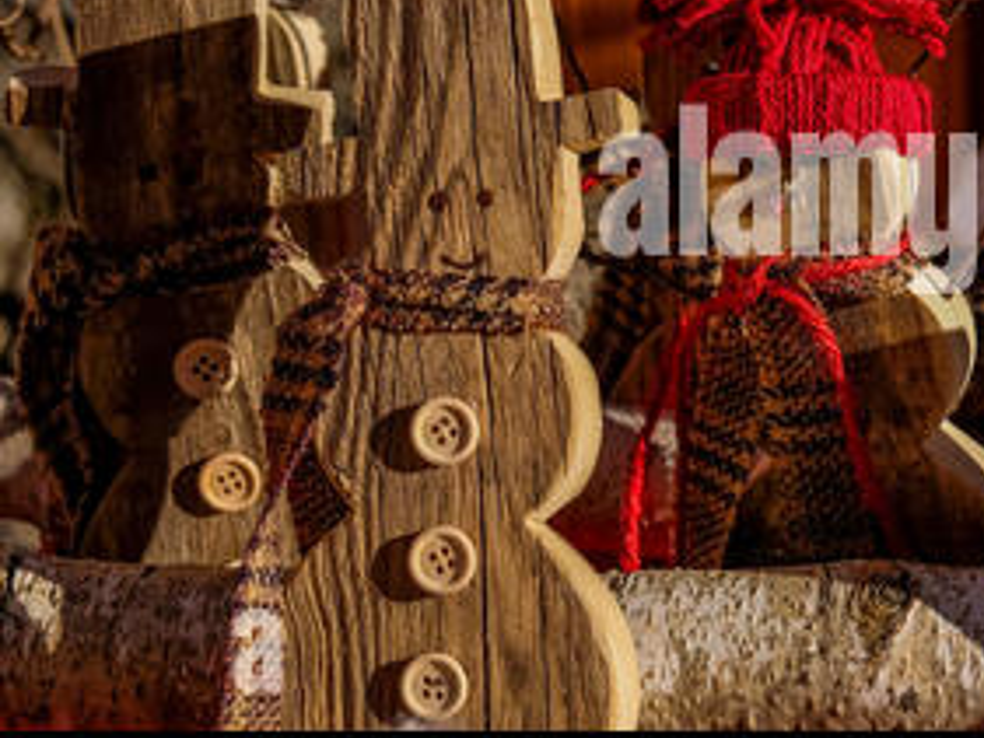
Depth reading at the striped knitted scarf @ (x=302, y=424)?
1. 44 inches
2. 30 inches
2.

